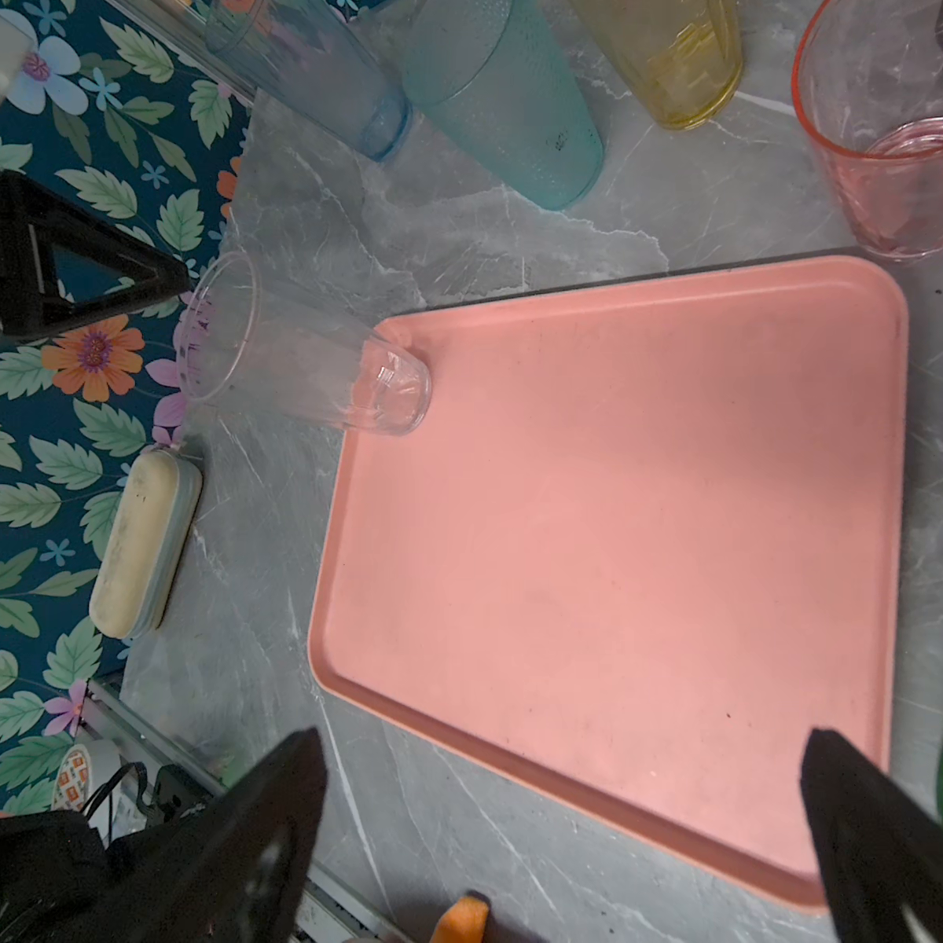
**Question:** Compute the distance along the gripper's forward axis from the finger tips to the salmon-pink tray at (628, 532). Roughly is fine.
**Answer:** Estimated 19 centimeters.

**Question:** how much to nudge the hand left or right for the salmon-pink tray
Roughly is fine.
**Answer:** Roughly 4 centimeters to the right for the salmon-pink tray.

